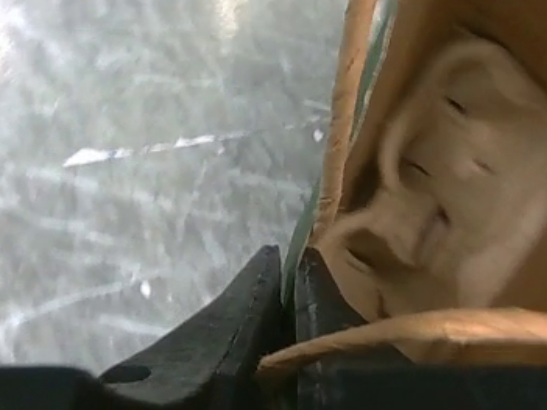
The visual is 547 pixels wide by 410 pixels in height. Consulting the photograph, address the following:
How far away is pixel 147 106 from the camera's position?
0.364 m

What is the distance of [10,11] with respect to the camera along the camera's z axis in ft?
1.123

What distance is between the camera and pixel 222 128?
1.224ft

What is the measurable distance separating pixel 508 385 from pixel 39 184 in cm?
36.1

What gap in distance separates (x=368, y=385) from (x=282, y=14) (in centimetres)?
35.6

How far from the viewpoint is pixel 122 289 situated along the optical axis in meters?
0.381

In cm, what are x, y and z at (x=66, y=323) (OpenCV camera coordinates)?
(-12.5, 7.1, 37.9)

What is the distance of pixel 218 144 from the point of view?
1.228 ft

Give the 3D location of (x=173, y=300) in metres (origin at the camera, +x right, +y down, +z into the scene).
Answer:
(-0.062, 0.059, 0.388)

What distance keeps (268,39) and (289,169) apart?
0.080 metres

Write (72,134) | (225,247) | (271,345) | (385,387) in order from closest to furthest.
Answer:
(385,387) < (271,345) < (72,134) < (225,247)

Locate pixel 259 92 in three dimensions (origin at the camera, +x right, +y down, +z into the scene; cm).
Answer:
(-0.8, -6.8, 37.3)

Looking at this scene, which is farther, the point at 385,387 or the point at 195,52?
the point at 195,52

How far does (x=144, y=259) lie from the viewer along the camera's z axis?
0.380 m

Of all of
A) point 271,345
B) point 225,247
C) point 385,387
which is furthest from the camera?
point 225,247

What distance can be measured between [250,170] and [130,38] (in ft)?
0.343

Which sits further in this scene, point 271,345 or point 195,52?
point 195,52

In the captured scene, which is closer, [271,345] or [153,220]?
[271,345]

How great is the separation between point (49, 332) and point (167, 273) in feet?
0.256

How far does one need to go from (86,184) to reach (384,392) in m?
0.353

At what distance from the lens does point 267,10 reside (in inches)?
14.36

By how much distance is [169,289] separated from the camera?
1.266ft

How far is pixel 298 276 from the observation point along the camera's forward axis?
0.398 feet
